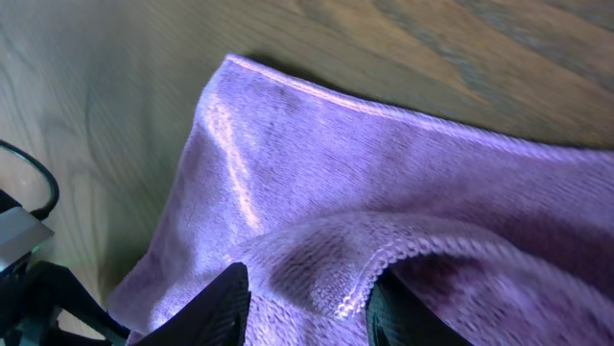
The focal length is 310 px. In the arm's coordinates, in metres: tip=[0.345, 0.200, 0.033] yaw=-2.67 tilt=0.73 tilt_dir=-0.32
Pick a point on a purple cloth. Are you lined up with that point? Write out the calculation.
Purple cloth: at (333, 185)
Going straight down, the gripper lands at: (360, 259)
Error right in the image ≈ -0.012 m
Error up in the image ≈ 0.031 m
Image right, in the arm's axes = (cos(yaw), sin(yaw)) = (cos(-2.67), sin(-2.67)) = (-0.891, -0.454)
Image up, in the arm's axes = (-sin(yaw), cos(yaw)) = (0.454, -0.891)
Move = error right * image right + error up * image up = -0.012 * (-0.891, -0.454) + 0.031 * (0.454, -0.891) = (0.025, -0.022) m
New position = tip + move = (0.345, 0.200) + (0.025, -0.022) = (0.370, 0.178) m
Length of the move = sqrt(0.025^2 + (-0.022)^2) = 0.033 m
Lined up (within 0.02 m)? 0.033 >= 0.02, so no
